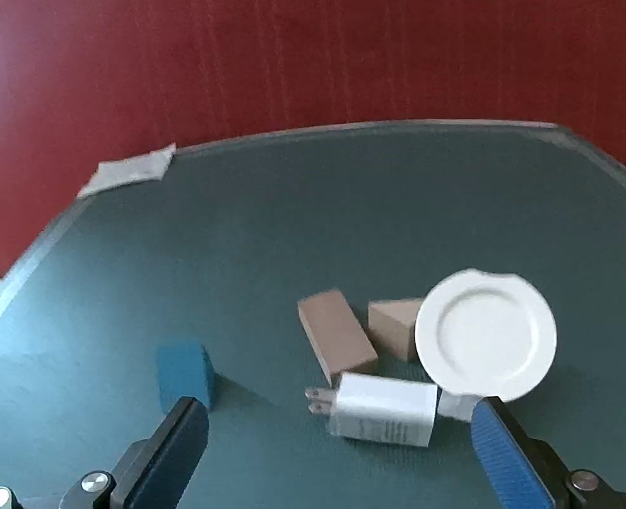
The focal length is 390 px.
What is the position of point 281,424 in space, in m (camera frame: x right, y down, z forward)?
(-0.016, 0.082, 0.178)

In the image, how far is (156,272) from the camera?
303 mm

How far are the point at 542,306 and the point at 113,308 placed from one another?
28.5 cm

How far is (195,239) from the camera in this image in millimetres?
336

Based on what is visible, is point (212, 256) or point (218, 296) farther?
point (212, 256)

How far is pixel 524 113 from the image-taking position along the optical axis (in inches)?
22.89

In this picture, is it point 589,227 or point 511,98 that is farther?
point 511,98

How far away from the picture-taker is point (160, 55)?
51.4 centimetres

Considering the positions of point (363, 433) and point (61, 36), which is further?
point (61, 36)

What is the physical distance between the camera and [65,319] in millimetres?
268

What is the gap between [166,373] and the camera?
0.193 metres

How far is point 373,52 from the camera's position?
53.6 cm

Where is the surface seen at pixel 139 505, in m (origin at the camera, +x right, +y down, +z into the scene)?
(-0.037, 0.050, 0.062)

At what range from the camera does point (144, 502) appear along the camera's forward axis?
0.210 feet

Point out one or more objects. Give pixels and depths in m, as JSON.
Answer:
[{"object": "wedge block", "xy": [393, 327], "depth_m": 0.191}, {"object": "green table mat", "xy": [277, 242], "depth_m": 0.314}, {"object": "white charger", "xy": [383, 413], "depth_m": 0.151}]

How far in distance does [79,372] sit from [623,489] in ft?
1.056

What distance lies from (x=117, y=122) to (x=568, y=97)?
780mm

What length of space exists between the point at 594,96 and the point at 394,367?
705 millimetres
